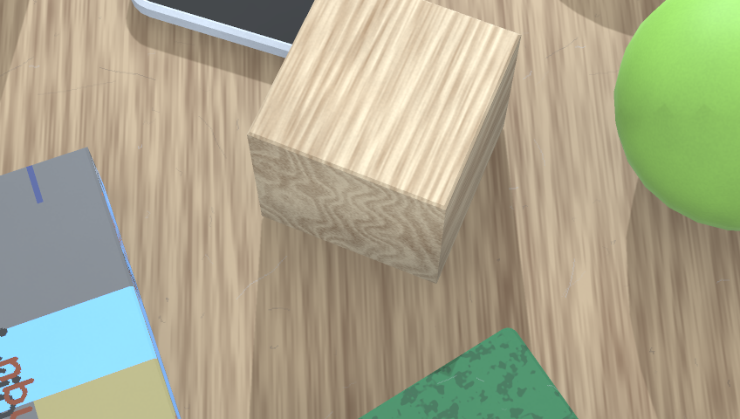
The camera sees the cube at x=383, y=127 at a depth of 37.5 cm.
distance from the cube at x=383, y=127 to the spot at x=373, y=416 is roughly 7.7 cm
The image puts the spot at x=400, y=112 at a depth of 37.7 cm.
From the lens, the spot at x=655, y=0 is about 45.7 cm away.
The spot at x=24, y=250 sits 39.1 cm from the camera.
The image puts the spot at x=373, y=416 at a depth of 36.6 cm.
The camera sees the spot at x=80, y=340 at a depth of 38.0 cm.
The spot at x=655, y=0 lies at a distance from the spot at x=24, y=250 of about 21.7 cm.
